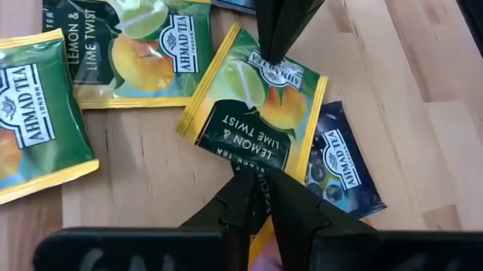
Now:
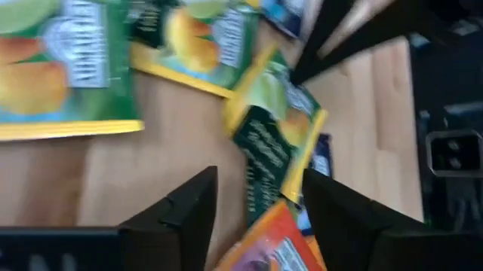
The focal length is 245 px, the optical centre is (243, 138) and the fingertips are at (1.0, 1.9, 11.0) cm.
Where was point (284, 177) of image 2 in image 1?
[284, 166]
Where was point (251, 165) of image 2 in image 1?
[236, 164]
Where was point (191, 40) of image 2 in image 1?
[138, 62]
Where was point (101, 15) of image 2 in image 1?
[34, 74]
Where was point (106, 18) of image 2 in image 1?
[38, 75]
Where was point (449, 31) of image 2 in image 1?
out of view
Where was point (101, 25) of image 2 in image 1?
[36, 83]
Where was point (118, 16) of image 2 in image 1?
[52, 69]
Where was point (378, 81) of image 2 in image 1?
[401, 22]
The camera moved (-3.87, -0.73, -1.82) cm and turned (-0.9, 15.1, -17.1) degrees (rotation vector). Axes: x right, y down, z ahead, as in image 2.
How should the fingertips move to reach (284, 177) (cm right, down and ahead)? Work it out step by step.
In image 1: (284, 166)
Lens distortion: small
With the camera's turn undone = (284, 166) rotated by (0.9, -15.1, 17.1) degrees = (210, 163)
Disparity in x = 210 - 284 = -74 px
Pixels from centre = 210 - 243 = -33 px
Depth = (focal length * move right - pixels from centre * move ahead) / disparity = (245 * (-3.87) - (-33) * (-1.82)) / (-74) = (-948.15 - 60.06) / (-74) = -1008.21 / (-74) = 13.6 cm
Right of the camera = (x - centre x) * depth / focal length = (284 - 243) * 13.6 / 245 = 2.3 cm
Down from the camera = (y - centre y) * depth / focal length = (177 - 138) * 13.6 / 245 = 2.2 cm
Offset = (right, down, depth) - fingertips = (2.3, 2.2, 13.6) - (1.0, 1.9, 11.0) = (1.3, 0.3, 2.6) cm
Between the fingers? no
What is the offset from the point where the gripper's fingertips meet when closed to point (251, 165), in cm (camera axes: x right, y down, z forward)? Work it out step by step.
In image 1: (236, 164)
Lens distortion: small
With the camera's turn undone = (236, 164) rotated by (0.9, -15.1, 17.1) degrees = (163, 148)
Disparity in x = 163 - 251 = -88 px
Pixels from centre = 163 - 243 = -80 px
Depth = (focal length * move right - pixels from centre * move ahead) / disparity = (245 * (-3.87) - (-80) * (-1.82)) / (-88) = (-948.15 - 145.6) / (-88) = -1093.75 / (-88) = 12.4 cm
Right of the camera = (x - centre x) * depth / focal length = (251 - 243) * 12.4 / 245 = 0.4 cm
Down from the camera = (y - centre y) * depth / focal length = (165 - 138) * 12.4 / 245 = 1.4 cm
Offset = (right, down, depth) - fingertips = (0.4, 1.4, 12.4) - (1.0, 1.9, 11.0) = (-0.6, -0.5, 1.4) cm
Between the fingers? no
